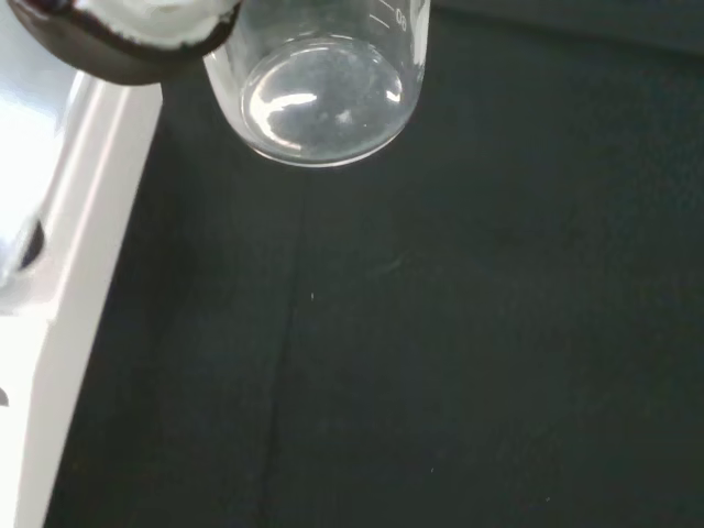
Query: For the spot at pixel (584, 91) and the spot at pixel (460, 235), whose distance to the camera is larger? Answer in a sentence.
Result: Between the spot at pixel (584, 91) and the spot at pixel (460, 235), the greater distance from the camera belongs to the spot at pixel (584, 91).
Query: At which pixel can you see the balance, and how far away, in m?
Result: (66, 275), 0.234 meters
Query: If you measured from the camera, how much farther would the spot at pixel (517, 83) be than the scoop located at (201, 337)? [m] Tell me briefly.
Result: I don't see the scoop anywhere in the frame.
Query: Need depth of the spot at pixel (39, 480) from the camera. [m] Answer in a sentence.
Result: In camera coordinates, the spot at pixel (39, 480) has a depth of 0.230 meters.
